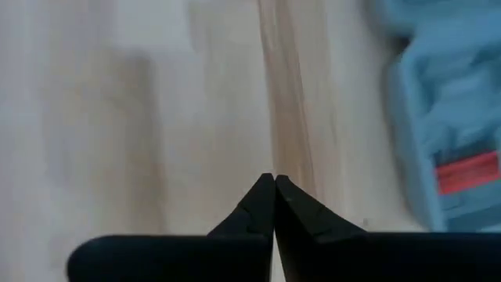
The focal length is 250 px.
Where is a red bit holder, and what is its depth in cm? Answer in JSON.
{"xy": [458, 175], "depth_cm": 17.2}
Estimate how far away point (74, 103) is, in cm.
15.1
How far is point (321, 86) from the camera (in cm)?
17.3
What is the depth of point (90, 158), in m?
0.15
